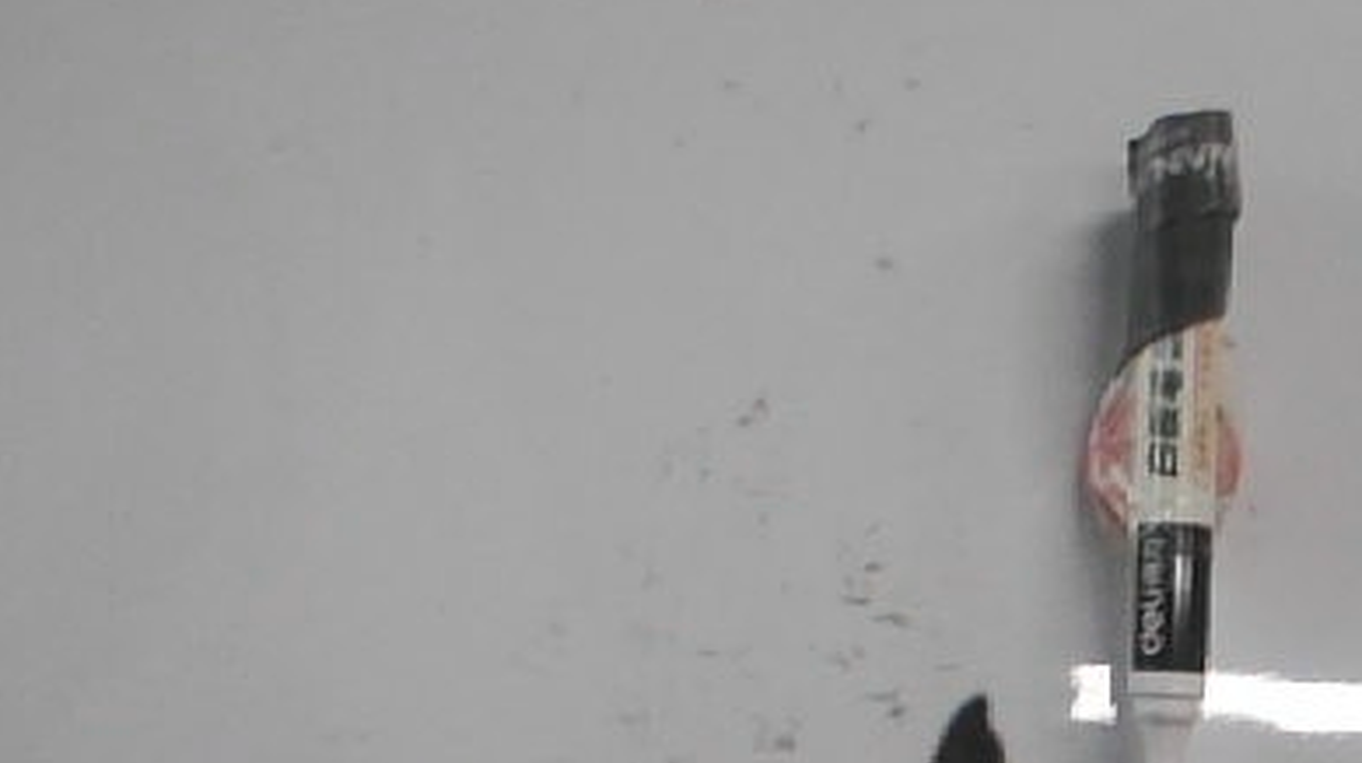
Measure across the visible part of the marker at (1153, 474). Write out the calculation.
Real span: about 2.7 cm
Edges: (1090, 474), (1234, 474)
Apparent span = 1234 - 1090 = 144 px
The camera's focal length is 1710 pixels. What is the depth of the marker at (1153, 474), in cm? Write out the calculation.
Distance from the camera = focal length * real span / apparent span = 1710 * 2.7 / 144 = 32.1 cm
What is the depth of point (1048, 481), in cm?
34.4
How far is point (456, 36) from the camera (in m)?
0.358
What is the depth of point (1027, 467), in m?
0.344
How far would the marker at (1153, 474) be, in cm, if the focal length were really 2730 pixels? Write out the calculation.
Distance from the camera = focal length * real span / apparent span = 2730 * 2.7 / 144 = 51.2 cm
